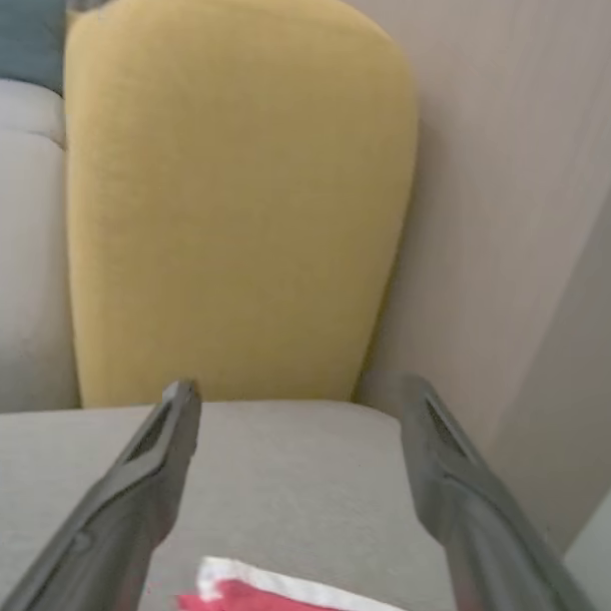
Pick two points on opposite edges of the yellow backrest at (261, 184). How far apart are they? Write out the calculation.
Physical span ≈ 30.0 cm
Opposite edges: (68, 189), (411, 181)
Span in pixels = sqrt((411 - 68)^2 + (189 - 181)^2) = 343 px
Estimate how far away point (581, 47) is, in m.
0.33
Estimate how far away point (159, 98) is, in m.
0.36
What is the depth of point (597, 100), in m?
0.33
